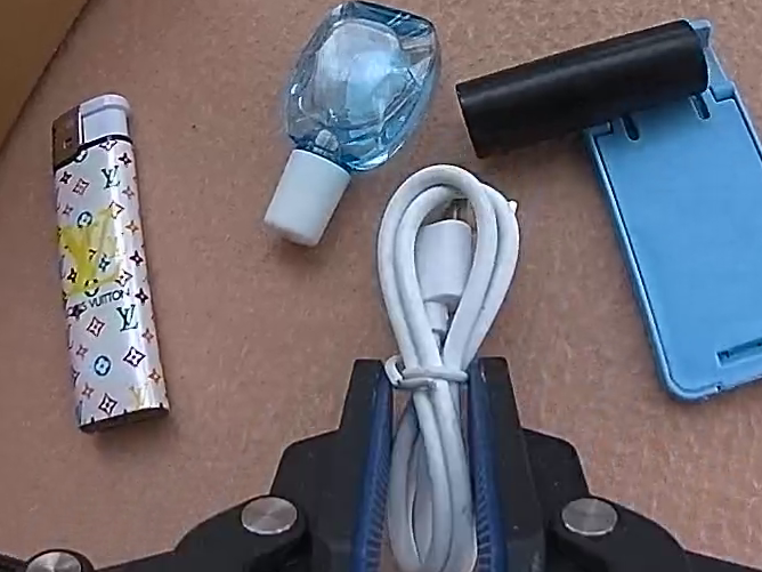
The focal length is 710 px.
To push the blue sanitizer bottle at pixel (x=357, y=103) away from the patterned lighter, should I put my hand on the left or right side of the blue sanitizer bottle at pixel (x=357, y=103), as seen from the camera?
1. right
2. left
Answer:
2
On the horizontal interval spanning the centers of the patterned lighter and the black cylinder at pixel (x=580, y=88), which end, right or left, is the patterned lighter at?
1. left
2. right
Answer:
1
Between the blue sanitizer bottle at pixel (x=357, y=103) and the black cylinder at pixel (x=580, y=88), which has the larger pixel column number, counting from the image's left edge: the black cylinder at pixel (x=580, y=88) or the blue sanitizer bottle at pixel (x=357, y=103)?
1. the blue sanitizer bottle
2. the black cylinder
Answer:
2
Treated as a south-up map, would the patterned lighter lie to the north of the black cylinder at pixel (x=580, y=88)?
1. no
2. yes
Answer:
2
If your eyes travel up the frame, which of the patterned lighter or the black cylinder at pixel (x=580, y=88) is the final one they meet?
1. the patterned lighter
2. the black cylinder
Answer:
2
